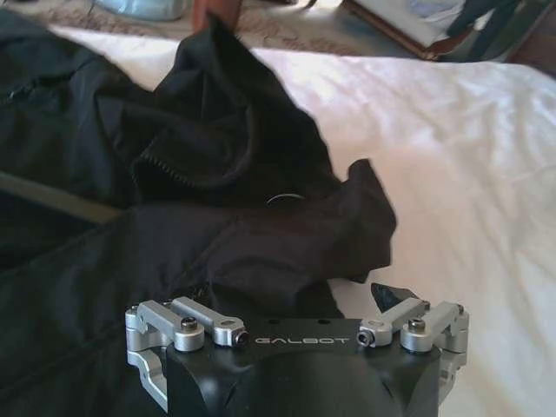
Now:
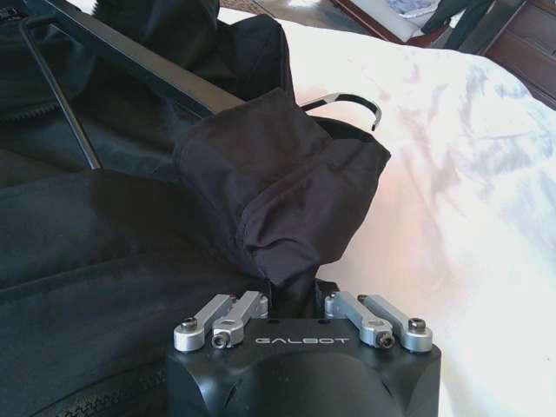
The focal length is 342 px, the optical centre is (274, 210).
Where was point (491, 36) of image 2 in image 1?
[520, 36]
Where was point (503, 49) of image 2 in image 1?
[534, 49]
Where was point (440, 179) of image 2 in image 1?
[515, 231]
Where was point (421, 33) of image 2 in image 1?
[446, 36]
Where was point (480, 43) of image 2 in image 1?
[508, 43]
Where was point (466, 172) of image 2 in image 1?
[540, 217]
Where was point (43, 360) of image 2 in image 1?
out of view
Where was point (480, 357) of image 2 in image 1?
out of view
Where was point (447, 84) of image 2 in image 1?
[495, 105]
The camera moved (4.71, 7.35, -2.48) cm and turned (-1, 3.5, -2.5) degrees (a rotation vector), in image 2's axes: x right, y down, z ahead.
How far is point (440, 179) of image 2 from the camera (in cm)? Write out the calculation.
Match in image 1: (515, 231)
Lens distortion: small
Corrected for the turn = (515, 231) rotated by (1, -3.5, 2.5) degrees = (484, 234)
Disparity in y = 234 - 179 = 55 px
Pixels from centre = 234 - 210 = 24 px
Depth = (focal length * move down - pixels from centre * move ahead) / disparity = (342 * 7.35 - 24 * (-2.48)) / 55 = (2513.7 - (-59.52)) / 55 = 2573.22 / 55 = 46.8 cm
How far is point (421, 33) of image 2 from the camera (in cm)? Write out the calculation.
Match in image 1: (446, 36)
Lens distortion: small
Corrected for the turn = (446, 36) rotated by (1, -3.5, 2.5) degrees = (429, 41)
Disparity in x = 429 - 421 = 8 px, too small to triangulate
Depth by eye: about 256.1 cm
